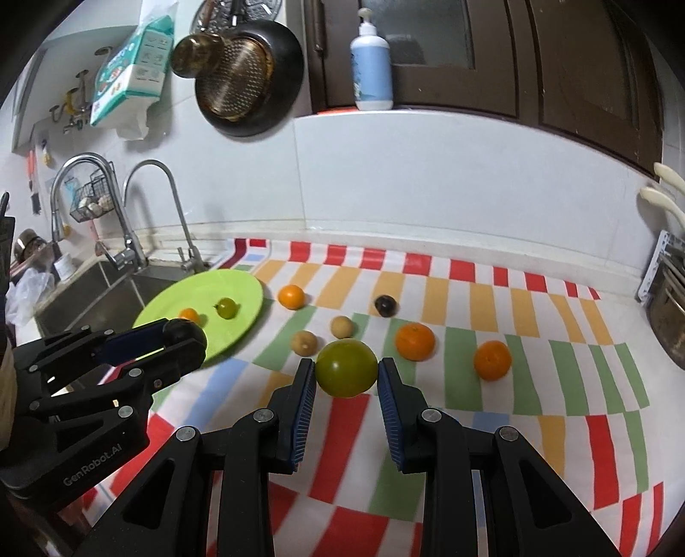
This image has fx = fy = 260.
With only rightward moves allowed in the camera's view, which of the green fruit at <227, 308> or the green tomato at <346, 370> should be moved to close the gap between them? The green fruit.
Sorting items by how far they are from the camera, farthest first, does the green tomato at <346, 370> come after the green fruit at <227, 308>? Yes.
To move the view from the green tomato at <346, 370> over to the green fruit at <227, 308>, should the frame pan left or right? Left.
